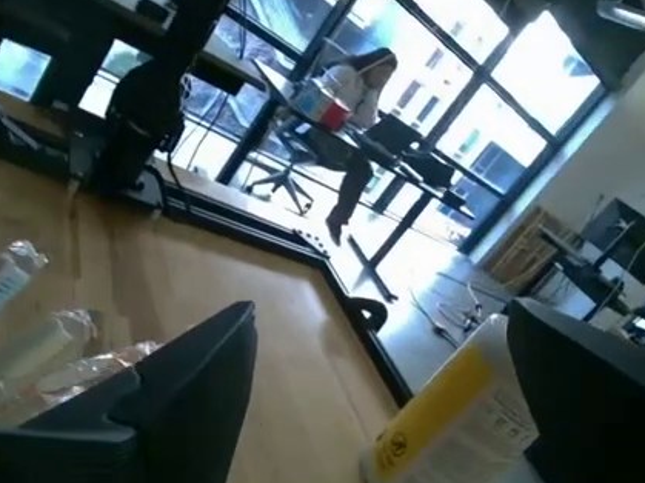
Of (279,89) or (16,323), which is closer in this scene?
(16,323)

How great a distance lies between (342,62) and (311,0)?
0.66m

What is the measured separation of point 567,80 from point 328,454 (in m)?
5.20

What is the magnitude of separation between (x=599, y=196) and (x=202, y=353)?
234.34 inches

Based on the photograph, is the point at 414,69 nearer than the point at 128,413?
No

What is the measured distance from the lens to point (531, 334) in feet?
0.31

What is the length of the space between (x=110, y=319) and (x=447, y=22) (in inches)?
161.94

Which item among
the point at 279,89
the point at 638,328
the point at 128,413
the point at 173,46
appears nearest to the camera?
the point at 128,413

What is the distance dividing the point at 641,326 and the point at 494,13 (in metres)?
2.71

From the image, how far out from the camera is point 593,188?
5.17m

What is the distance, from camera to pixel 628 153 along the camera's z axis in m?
5.02

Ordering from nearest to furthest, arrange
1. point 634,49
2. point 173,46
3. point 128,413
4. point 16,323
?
point 128,413, point 16,323, point 173,46, point 634,49

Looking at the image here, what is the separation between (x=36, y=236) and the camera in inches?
19.99

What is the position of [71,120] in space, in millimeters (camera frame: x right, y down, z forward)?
(-351, -170, 705)

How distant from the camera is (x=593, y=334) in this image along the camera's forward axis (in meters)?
0.08

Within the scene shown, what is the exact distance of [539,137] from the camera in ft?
16.53

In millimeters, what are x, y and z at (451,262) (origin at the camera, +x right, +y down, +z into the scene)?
(1388, 219, 5264)

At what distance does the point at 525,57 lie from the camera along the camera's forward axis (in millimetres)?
4420

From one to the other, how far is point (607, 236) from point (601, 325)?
24.97 inches

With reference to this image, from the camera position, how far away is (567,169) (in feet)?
16.92

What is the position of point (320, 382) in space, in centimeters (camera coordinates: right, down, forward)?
(-0.1, 17.0, 60.6)

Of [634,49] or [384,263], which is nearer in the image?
[384,263]

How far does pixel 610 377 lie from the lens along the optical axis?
0.07m
